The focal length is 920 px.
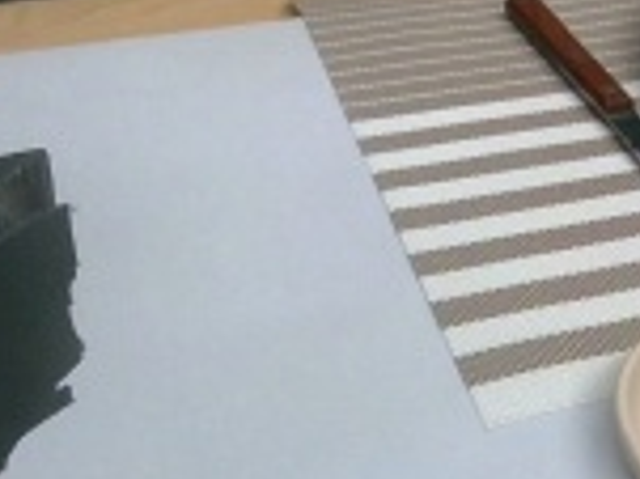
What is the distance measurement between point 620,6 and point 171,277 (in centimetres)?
25.7

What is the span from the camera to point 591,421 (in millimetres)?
242

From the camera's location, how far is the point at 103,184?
33.5cm

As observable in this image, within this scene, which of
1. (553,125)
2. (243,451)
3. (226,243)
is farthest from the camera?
(553,125)

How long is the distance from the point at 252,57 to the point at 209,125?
0.177 feet

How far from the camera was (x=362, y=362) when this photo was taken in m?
0.263

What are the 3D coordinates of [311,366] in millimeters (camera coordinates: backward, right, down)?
(-264, -1, 35)

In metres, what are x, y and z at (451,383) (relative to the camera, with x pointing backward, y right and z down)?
(-0.255, 0.037, 0.039)

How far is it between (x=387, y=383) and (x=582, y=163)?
12.3 centimetres

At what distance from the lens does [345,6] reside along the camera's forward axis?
43.7cm

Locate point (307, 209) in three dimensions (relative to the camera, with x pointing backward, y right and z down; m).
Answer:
(-0.317, -0.003, -0.010)

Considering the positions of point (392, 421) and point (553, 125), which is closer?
point (392, 421)

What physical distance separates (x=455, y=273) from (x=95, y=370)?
109 millimetres

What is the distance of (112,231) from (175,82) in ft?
0.309

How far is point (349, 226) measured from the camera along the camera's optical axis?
1.009ft

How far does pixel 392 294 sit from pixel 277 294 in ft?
0.114

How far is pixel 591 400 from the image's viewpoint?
24.6 centimetres

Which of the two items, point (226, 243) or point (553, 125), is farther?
point (553, 125)

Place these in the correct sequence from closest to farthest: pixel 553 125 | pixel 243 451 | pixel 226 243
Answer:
pixel 243 451, pixel 226 243, pixel 553 125

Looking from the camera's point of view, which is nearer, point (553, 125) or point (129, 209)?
point (129, 209)

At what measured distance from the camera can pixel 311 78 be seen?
0.382 m

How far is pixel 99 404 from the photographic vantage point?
260mm

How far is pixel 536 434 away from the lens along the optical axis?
0.240 metres
